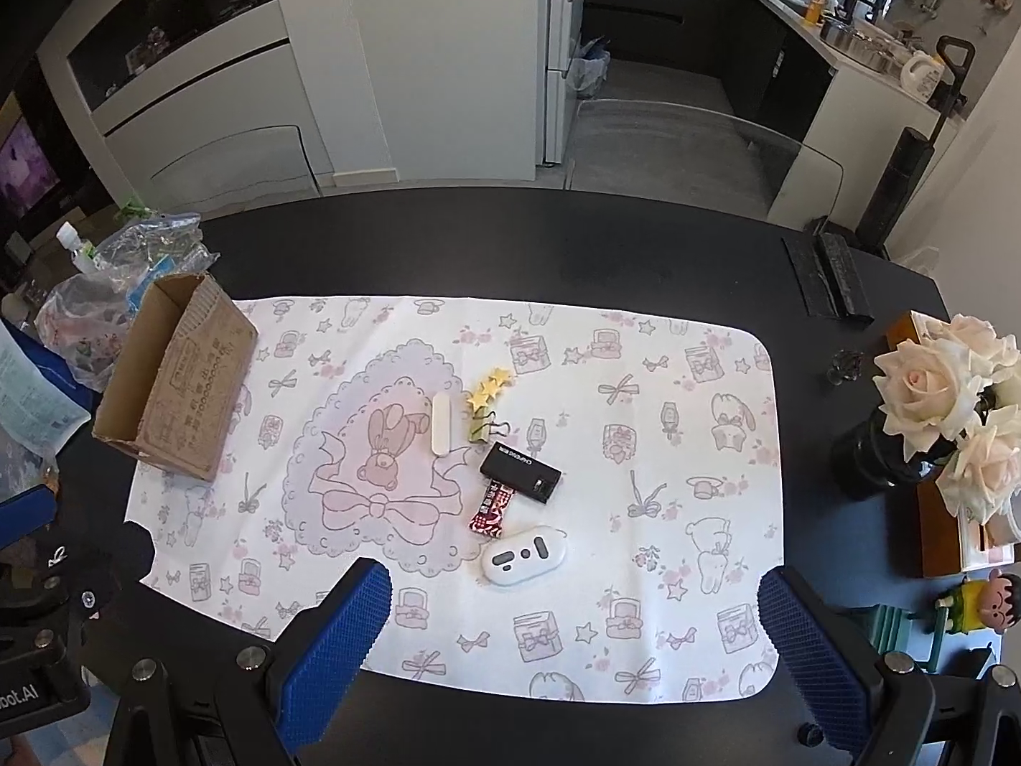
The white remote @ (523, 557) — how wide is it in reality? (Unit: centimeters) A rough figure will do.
4
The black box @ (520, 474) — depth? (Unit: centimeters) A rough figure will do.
39
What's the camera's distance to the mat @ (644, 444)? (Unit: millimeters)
424
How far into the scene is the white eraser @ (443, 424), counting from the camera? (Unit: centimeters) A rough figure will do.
41
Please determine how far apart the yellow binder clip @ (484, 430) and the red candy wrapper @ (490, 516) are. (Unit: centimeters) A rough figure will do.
8
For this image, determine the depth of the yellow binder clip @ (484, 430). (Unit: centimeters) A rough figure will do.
41
